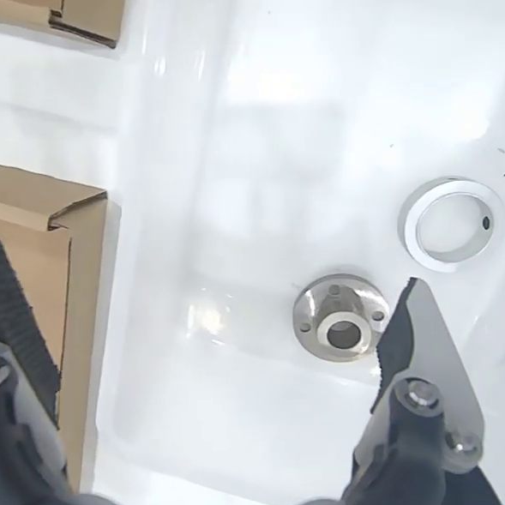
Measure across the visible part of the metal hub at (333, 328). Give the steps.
Physical size ≈ 5.1 cm
Edge pixels: (320, 358), (357, 277)
Size in the image = √((357 − 320)² + (358 − 277)²) = 89 px
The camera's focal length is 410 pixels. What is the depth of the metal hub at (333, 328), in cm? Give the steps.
Distance from the camera = focal length × physical size / size in the image = 410 × 5.1 / 89 = 23.5 cm
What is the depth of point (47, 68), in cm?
23.2
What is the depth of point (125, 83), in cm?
22.7
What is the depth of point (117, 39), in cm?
21.7
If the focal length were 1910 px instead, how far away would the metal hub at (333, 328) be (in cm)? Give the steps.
Distance from the camera = focal length × physical size / size in the image = 1910 × 5.1 / 89 = 109.4 cm
